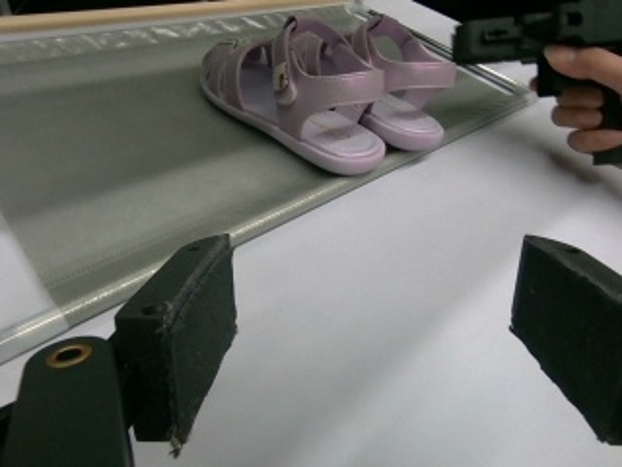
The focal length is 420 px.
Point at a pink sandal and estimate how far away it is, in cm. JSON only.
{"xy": [259, 84], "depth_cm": 30.3}
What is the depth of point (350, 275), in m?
0.23
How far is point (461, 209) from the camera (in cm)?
28.1
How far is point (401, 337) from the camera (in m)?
0.20
